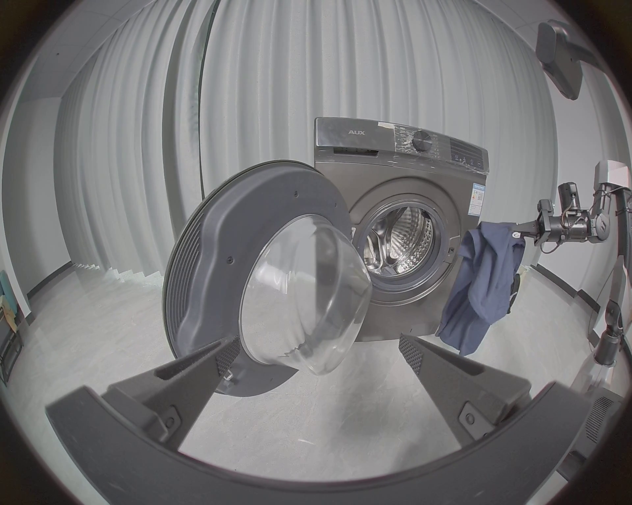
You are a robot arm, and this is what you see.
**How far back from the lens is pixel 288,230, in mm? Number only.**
236

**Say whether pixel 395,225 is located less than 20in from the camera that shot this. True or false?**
false

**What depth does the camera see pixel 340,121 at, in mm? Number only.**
383

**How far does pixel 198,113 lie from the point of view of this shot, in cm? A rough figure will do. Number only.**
73

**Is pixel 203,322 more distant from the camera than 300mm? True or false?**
false

